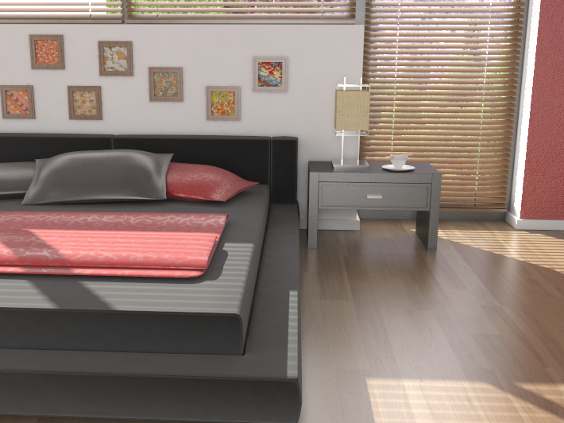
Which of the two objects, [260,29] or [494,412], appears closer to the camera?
[494,412]

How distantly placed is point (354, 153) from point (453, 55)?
2.94 ft

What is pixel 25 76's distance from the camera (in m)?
4.15

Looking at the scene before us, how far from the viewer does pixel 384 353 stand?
2.52 m

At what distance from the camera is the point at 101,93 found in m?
4.16

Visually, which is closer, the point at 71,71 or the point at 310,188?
the point at 310,188

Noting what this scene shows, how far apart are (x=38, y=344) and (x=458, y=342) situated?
1.50m

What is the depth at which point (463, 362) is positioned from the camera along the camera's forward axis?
2466mm

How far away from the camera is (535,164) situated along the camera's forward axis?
4306 mm

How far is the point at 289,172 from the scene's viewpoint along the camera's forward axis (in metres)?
4.05

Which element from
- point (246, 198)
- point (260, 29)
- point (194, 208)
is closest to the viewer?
point (194, 208)

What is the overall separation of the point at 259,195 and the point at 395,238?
0.90 m

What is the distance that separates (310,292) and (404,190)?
96 cm

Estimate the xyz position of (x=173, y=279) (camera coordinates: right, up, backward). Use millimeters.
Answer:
(-359, -225, -2317)

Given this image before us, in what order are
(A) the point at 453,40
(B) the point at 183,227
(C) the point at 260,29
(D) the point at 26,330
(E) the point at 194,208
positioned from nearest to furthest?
(D) the point at 26,330 → (B) the point at 183,227 → (E) the point at 194,208 → (C) the point at 260,29 → (A) the point at 453,40

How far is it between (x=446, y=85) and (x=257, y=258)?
7.17ft

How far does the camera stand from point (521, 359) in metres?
2.50

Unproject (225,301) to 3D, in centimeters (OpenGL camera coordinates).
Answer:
(-17, -27, -212)

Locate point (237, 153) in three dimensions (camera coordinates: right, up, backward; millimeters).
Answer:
(-258, 330, -4037)

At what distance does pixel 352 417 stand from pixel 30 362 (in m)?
0.94

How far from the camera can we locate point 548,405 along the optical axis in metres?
2.17

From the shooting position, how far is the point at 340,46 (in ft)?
13.4

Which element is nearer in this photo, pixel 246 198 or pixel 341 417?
pixel 341 417
